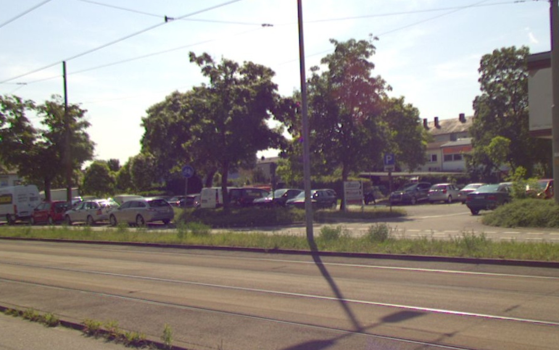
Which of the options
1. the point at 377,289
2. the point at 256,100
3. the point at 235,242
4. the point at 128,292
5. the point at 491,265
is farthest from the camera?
the point at 256,100

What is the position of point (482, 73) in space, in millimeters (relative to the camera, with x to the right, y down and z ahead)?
(18880, -9136, 57001)

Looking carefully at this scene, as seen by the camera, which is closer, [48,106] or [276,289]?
[276,289]

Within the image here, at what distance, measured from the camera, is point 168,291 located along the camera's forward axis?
32.9ft

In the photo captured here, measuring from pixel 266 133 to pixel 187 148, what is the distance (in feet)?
13.7

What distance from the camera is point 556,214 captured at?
19796 millimetres

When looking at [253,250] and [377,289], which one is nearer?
[377,289]

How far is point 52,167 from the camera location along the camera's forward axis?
45883mm

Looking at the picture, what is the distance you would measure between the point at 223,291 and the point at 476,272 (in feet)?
14.2

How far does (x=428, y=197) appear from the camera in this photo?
153 feet

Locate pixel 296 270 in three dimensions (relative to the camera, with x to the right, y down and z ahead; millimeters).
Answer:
(329, 1795, 11760)

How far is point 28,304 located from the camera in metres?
9.22

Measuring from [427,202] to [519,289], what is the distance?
3870cm

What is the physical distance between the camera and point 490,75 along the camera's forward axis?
54.6m

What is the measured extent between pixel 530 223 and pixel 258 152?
16.5 metres

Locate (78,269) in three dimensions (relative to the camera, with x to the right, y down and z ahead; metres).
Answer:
(-4.44, 2.05, 13.75)

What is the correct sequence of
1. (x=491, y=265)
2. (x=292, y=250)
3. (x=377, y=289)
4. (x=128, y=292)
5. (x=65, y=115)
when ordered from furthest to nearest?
(x=65, y=115) > (x=292, y=250) > (x=491, y=265) > (x=128, y=292) > (x=377, y=289)

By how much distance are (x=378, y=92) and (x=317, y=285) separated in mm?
25600

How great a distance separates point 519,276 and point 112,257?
10.4 meters

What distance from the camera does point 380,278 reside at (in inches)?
408

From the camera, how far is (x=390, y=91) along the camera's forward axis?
34.1 m

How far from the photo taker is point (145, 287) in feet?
34.6

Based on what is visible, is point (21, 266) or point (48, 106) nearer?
point (21, 266)
